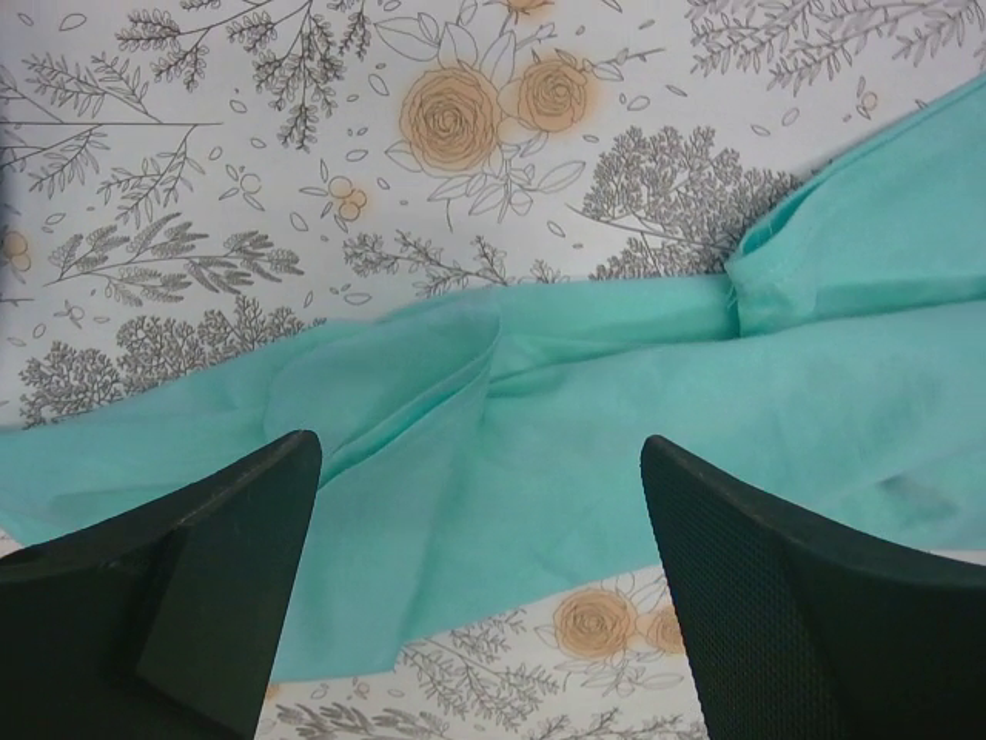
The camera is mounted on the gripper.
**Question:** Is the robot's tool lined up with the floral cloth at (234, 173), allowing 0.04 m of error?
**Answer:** no

